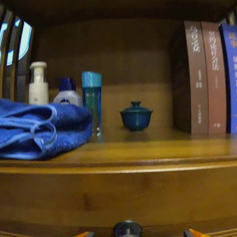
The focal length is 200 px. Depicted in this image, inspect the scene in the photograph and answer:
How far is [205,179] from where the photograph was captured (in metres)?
0.165

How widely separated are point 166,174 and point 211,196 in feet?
0.183

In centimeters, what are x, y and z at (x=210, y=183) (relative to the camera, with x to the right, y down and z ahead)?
(8.5, 6.7, 16.5)

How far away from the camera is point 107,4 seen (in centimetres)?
43.5

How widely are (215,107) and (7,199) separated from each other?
0.369 m

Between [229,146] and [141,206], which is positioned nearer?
[141,206]

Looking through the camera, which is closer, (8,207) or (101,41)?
(8,207)

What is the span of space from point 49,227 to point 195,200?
0.151 metres

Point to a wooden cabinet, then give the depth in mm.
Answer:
(128, 192), 168 mm

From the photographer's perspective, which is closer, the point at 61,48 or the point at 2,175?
the point at 2,175

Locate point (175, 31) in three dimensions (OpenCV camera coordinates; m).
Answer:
(0.148, -0.288, 0.510)

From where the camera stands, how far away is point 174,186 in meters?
0.167

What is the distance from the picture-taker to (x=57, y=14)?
0.462 m

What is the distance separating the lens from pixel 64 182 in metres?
0.168

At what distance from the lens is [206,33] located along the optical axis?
0.348 metres

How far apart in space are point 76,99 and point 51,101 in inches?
5.24

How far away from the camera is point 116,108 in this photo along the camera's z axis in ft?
1.715

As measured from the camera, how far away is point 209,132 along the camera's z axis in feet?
1.163
